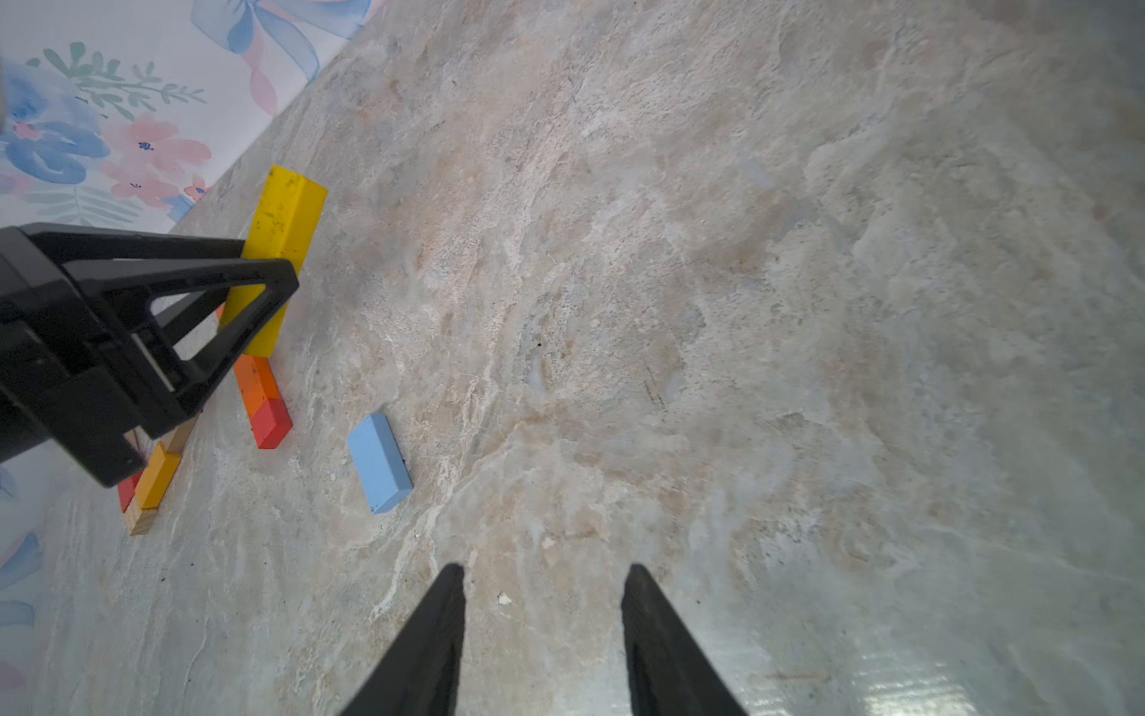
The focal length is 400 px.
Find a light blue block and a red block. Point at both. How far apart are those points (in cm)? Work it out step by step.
Light blue block: at (387, 485), depth ≈ 27.5 cm
Red block: at (272, 423), depth ≈ 34.5 cm
Difference in the image plane ≈ 13.0 cm
Depth difference = 34.5 - 27.5 = 7.0 cm
Distance = √(difference in the image plane² + depth difference²) = √(13.0² + 7.0²) = 14.8 cm
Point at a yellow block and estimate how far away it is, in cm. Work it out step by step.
Location: (164, 460)
Opposite edges: (141, 508), (168, 453)
Span in pixels = √((168 - 141)² + (508 - 453)²) = 61 px
Actual span ≈ 6.3 cm
Depth = focal length · actual span / span in pixels = 400 · 6.3 / 61 = 41.3 cm
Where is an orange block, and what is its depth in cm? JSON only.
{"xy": [252, 369], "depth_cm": 37.5}
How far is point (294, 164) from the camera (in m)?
0.438
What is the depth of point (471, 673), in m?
0.238
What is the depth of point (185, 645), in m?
0.367
